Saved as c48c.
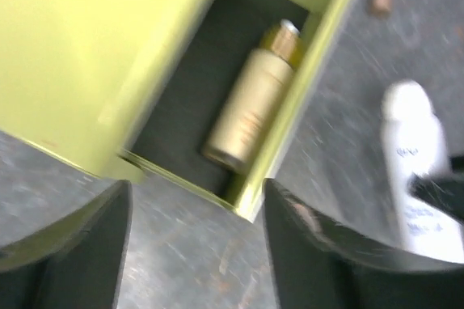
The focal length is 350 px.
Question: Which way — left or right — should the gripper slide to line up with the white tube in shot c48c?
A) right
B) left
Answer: A

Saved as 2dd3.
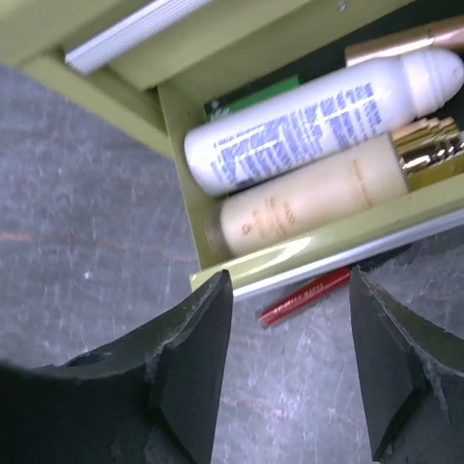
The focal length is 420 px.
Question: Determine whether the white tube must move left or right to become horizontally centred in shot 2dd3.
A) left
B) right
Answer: A

